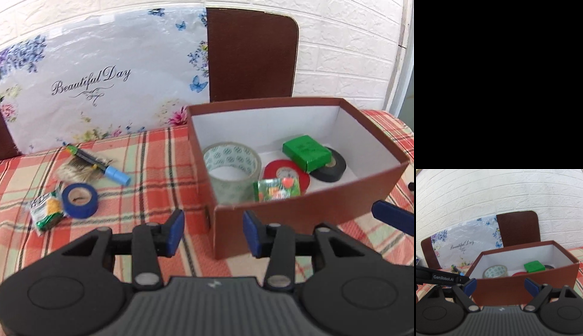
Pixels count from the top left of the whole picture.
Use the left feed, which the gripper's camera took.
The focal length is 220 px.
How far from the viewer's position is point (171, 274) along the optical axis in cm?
22.6

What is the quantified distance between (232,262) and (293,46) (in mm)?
446

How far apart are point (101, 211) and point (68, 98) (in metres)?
0.248

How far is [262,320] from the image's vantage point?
0.044 metres

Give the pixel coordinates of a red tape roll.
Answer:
[285, 174]

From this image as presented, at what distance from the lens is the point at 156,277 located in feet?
0.207

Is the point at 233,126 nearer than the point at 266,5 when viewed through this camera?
Yes

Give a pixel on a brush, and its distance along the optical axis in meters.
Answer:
(81, 171), 0.319 meters

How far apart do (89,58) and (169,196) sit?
0.293 meters

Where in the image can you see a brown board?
(251, 54)

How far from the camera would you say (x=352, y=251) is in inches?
2.79

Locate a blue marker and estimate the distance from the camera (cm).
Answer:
(116,175), 32.0 cm

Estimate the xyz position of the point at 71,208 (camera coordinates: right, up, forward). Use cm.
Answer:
(-18.7, -5.7, 26.4)

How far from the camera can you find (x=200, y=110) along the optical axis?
305mm

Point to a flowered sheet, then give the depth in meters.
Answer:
(98,81), 0.369 meters

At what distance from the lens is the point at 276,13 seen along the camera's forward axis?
1.210 ft

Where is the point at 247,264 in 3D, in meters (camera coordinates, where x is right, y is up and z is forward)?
(0.046, -0.111, 0.237)

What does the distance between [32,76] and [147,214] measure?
36.1 centimetres

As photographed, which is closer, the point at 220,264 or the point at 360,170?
the point at 220,264

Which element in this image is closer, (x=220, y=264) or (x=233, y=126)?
(x=220, y=264)

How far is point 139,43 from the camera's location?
34.8cm

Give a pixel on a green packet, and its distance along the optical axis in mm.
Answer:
(305, 152), 326 mm

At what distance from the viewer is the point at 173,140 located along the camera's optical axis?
1.356 ft
